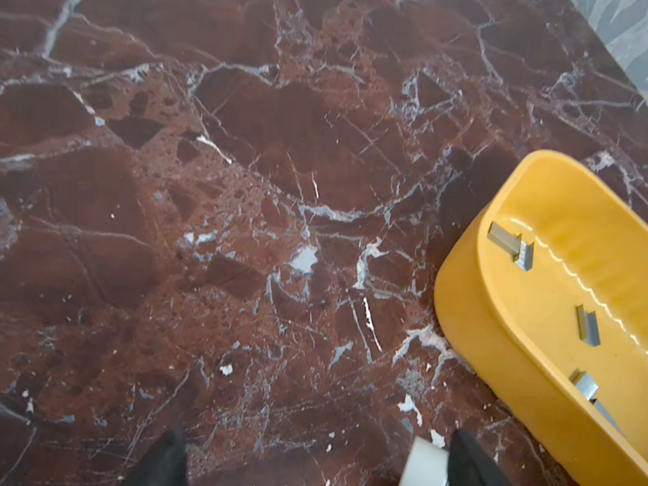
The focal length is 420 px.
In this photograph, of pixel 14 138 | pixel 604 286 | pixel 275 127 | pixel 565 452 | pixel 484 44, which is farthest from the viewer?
pixel 484 44

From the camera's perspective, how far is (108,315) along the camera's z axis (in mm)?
211

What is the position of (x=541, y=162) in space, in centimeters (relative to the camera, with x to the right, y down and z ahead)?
(15.4, -5.4, 29.8)

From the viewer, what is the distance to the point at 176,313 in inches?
8.81

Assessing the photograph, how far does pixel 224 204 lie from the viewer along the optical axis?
261mm

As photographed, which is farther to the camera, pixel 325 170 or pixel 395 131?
pixel 395 131

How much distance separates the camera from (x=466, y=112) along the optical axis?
0.40 meters

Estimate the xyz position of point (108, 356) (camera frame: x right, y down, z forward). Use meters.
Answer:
(-0.104, 0.051, 0.204)

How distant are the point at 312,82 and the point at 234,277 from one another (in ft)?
0.57

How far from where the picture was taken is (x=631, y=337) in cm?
34.4

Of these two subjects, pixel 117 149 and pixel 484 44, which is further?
pixel 484 44

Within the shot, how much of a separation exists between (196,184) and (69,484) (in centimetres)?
15.3

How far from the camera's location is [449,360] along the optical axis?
277mm

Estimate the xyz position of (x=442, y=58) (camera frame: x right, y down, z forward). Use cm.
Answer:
(12.2, -17.9, 42.4)

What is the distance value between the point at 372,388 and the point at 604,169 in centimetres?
37.1

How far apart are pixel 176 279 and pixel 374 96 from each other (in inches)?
8.87

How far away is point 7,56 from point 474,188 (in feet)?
1.13

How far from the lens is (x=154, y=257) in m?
0.23

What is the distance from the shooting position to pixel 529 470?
266 millimetres

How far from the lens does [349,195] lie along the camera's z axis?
0.30 meters

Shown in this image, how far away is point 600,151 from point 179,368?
0.47 m

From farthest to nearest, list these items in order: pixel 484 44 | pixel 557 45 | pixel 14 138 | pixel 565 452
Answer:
pixel 557 45 → pixel 484 44 → pixel 565 452 → pixel 14 138

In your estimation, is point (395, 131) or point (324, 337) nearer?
point (324, 337)
